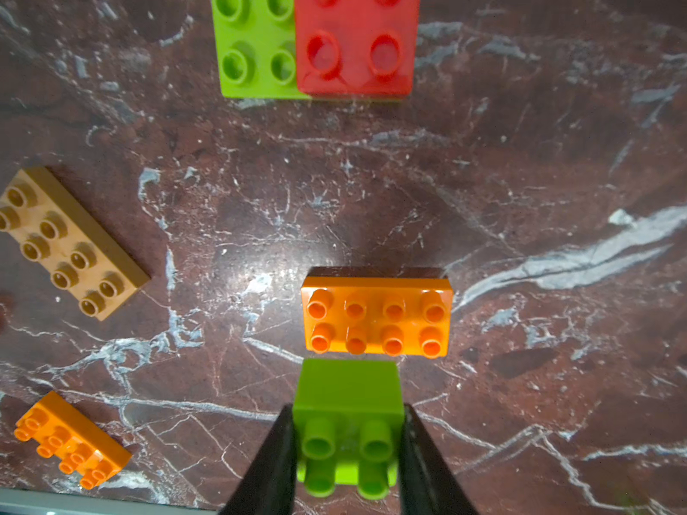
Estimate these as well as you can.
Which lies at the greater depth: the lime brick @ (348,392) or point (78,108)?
Between point (78,108) and the lime brick @ (348,392), the one that lies farther from the camera is point (78,108).
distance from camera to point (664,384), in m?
Along the camera's viewing axis, point (664,384) is 0.133 metres out.
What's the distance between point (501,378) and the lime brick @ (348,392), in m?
In the real scene, point (501,378) and the lime brick @ (348,392) are separated by 0.095 metres, point to point.
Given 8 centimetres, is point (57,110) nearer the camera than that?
Nope.
